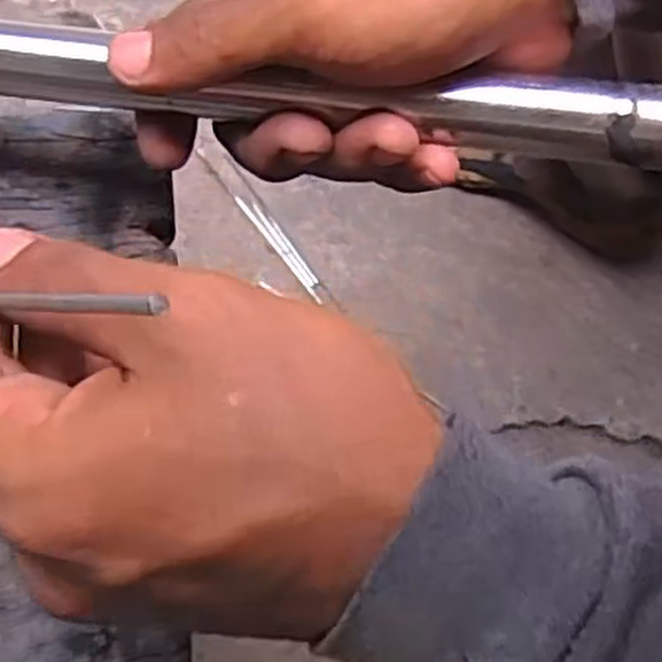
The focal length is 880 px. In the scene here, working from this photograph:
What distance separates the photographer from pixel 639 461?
2.386 ft

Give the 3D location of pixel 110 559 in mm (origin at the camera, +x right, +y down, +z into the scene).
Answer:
(-41, 42, 166)

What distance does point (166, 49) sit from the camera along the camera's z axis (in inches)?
9.55

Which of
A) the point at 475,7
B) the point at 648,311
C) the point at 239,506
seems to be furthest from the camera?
the point at 648,311

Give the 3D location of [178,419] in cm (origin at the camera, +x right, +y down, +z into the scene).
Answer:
(-2.8, 1.6, 16.5)

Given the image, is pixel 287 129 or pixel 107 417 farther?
pixel 287 129

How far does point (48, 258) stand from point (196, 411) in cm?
5.8

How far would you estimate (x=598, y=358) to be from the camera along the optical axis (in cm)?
74.5

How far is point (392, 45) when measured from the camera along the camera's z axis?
22.8 centimetres

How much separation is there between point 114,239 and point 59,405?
0.522 ft

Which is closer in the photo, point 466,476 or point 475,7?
point 466,476

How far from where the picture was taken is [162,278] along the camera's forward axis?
0.603ft

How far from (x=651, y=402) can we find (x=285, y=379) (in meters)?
0.631

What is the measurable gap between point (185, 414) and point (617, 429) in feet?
2.049

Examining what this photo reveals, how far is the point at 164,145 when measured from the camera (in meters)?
0.278

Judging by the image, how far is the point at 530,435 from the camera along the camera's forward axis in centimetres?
72.6

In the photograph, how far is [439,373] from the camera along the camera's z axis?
2.376 ft

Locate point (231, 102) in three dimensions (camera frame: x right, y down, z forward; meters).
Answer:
(-0.031, -0.071, 0.269)

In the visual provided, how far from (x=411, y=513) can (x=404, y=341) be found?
21.89 inches

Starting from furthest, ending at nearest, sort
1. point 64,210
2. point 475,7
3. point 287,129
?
1. point 64,210
2. point 287,129
3. point 475,7

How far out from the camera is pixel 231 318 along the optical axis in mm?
175

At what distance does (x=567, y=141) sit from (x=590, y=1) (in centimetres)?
4.1
